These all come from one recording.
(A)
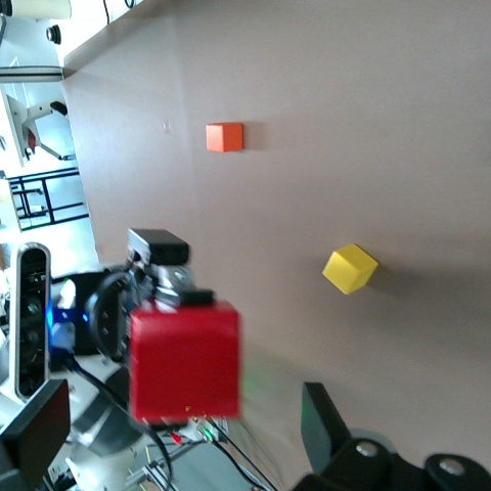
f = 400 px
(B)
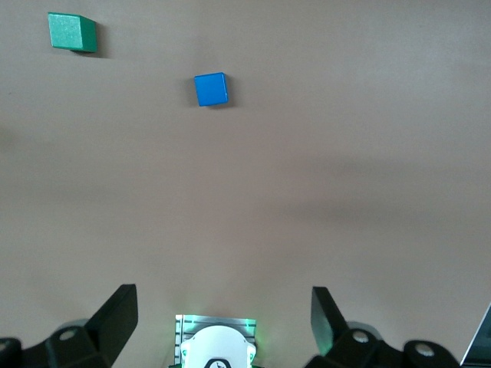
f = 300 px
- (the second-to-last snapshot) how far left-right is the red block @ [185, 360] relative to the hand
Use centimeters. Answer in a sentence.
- It's 0.2 centimetres to the left.
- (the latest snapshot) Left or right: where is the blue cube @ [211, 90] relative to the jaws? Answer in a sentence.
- It's left for the blue cube @ [211, 90].
